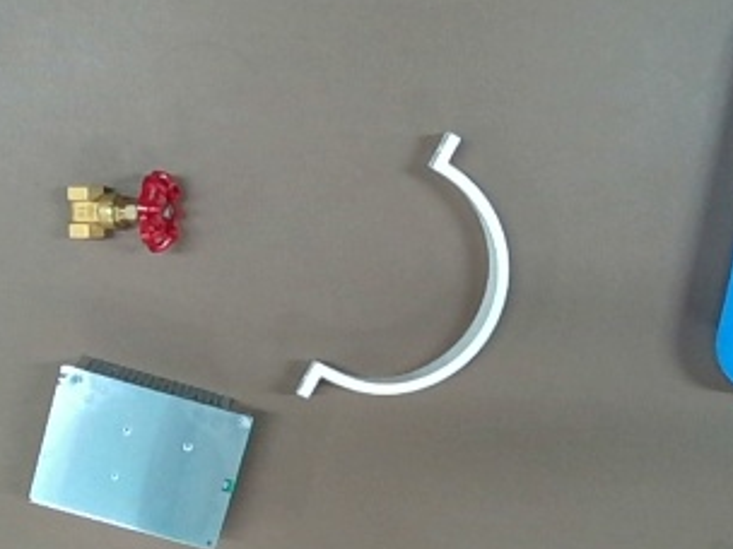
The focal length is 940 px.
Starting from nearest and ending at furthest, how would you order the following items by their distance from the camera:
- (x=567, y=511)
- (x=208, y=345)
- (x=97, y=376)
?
(x=97, y=376)
(x=208, y=345)
(x=567, y=511)

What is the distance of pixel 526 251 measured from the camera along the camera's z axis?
2.131 feet

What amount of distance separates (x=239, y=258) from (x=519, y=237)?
0.621ft

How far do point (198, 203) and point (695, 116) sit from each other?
13.15 inches

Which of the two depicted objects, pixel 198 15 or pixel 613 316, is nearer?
pixel 198 15

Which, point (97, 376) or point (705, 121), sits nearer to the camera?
point (97, 376)

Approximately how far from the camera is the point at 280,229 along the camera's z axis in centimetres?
63.1

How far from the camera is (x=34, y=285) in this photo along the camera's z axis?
618 millimetres

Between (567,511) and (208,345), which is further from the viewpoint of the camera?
(567,511)

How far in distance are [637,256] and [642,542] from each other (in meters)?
0.207

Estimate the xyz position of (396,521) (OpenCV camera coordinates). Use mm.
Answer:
(20, 176, 665)

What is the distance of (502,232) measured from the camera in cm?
64.6

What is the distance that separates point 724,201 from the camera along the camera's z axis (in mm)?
659

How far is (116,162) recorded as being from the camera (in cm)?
61.3

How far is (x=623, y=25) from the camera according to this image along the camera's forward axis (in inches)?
25.07

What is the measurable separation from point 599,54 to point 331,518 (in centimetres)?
36.4

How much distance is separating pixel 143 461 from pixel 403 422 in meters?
0.182

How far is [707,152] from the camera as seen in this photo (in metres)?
0.653

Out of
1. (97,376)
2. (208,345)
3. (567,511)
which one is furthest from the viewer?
(567,511)

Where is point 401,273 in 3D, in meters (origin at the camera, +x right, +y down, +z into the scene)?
(0.022, 0.000, 0.643)

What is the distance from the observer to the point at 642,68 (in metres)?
0.642

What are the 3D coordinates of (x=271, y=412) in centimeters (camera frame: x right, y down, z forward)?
(-6.8, 9.7, 64.6)

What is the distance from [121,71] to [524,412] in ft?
1.181
